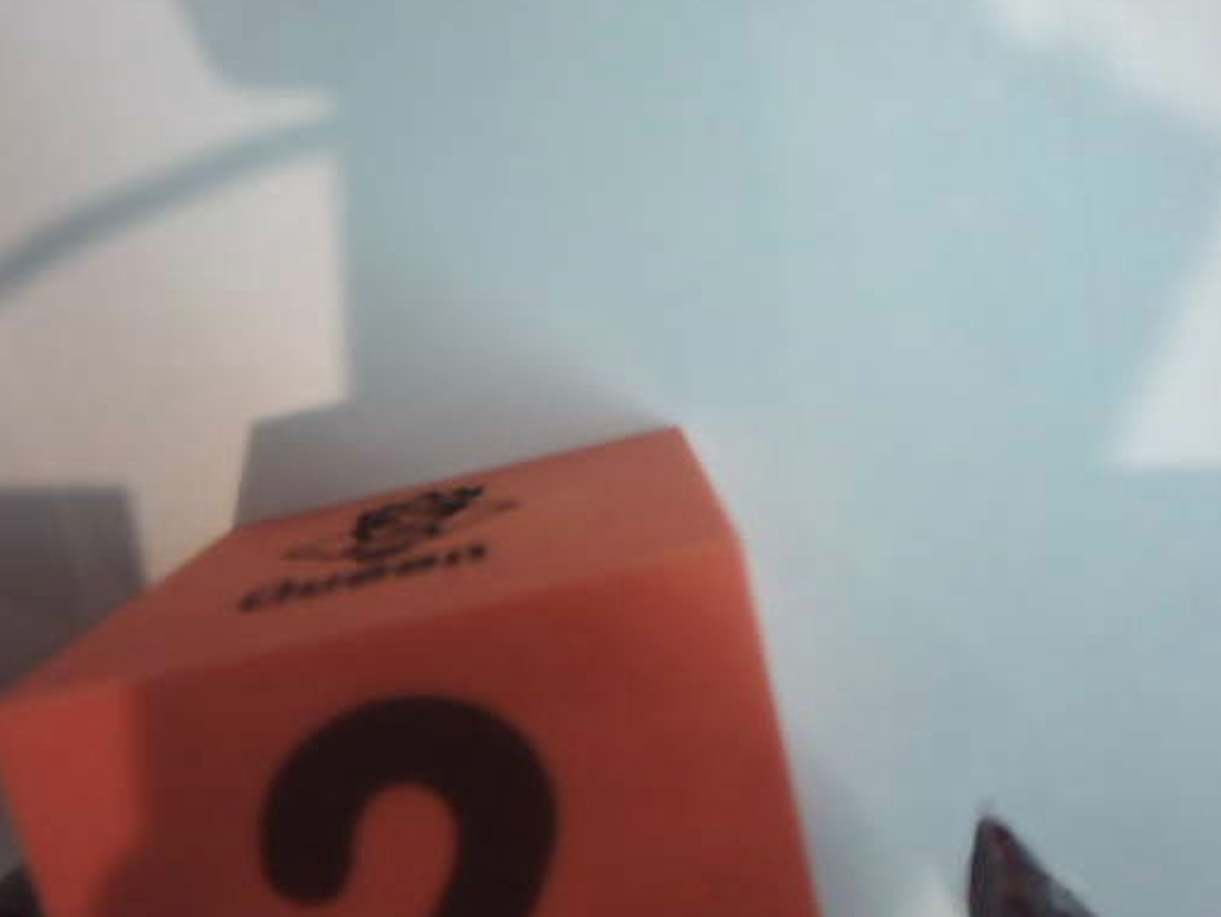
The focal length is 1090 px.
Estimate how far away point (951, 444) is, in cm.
12.1
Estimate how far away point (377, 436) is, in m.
0.118
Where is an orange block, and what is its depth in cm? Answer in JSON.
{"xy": [429, 741], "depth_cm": 7.1}
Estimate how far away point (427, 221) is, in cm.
11.5
